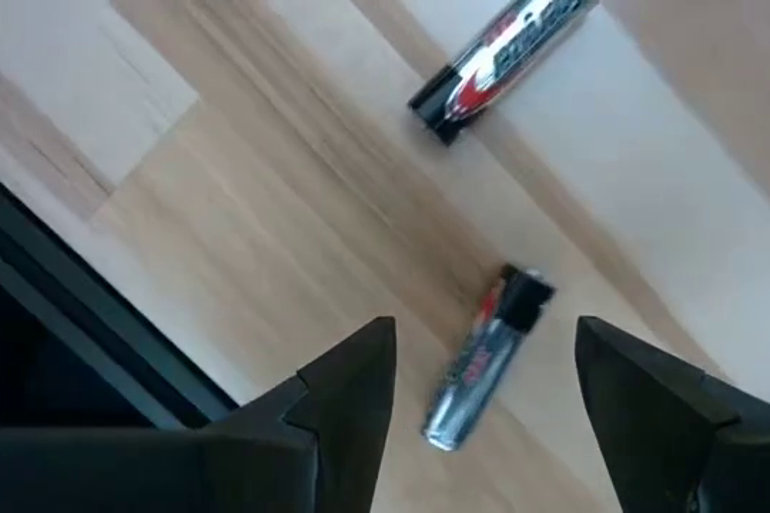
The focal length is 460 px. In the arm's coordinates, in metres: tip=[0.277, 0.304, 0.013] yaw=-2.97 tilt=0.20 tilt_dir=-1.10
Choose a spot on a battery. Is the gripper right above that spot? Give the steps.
Battery: at (486, 361)
Going straight down, the gripper lands at: (484, 327)
Offset right in the image ≈ 0.001 m
Offset up in the image ≈ -0.009 m
Image right, in the arm's axes = (cos(yaw), sin(yaw)) = (cos(-2.97), sin(-2.97)) = (-0.985, -0.171)
Image up, in the arm's axes = (-sin(yaw), cos(yaw)) = (0.171, -0.985)
Move = offset right × image right + offset up × image up = 0.001 × (-0.985, -0.171) + (-0.009) × (0.171, -0.985) = (-0.003, 0.009) m
Goal = tip + move = (0.277, 0.304) + (-0.003, 0.009) = (0.274, 0.313) m
Length of the move = √((-0.003)² + 0.009²) = 0.009 m
Lined up (within 0.02 m)? 0.009 < 0.02, so yes
